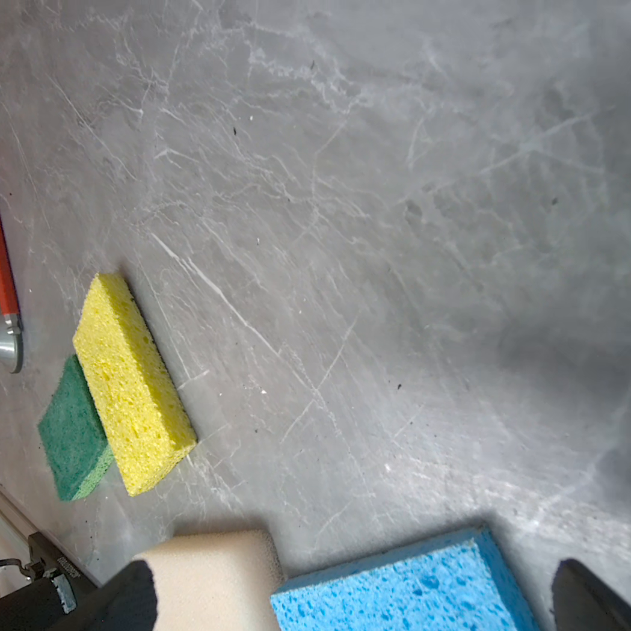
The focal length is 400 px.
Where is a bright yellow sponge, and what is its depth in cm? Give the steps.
Pixel: (151, 434)
Endpoints: (92, 283), (166, 474)
Size in pixels = √((166 - 92)² + (474 - 283)²) = 205 px
Actual size ≈ 12.8 cm
Depth = focal length × actual size / size in pixels = 400 × 12.8 / 205 = 25.0 cm
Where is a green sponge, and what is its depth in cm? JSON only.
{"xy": [74, 442], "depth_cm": 31.4}
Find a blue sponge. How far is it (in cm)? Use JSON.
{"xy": [411, 630], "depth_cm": 15.3}
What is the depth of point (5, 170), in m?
0.398
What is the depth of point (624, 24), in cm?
10.8
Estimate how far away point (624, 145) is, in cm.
11.1
